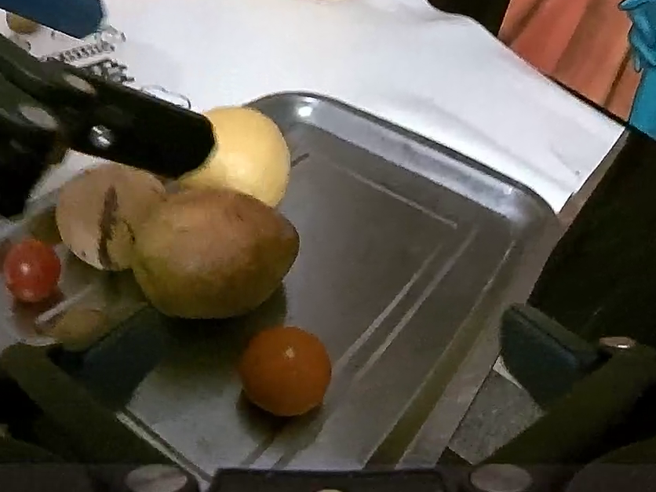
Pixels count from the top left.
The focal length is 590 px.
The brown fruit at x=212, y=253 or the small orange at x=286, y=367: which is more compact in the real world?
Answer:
small orange
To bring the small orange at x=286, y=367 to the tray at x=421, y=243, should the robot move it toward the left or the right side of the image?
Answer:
right
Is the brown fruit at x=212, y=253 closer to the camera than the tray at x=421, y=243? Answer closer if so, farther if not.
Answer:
closer
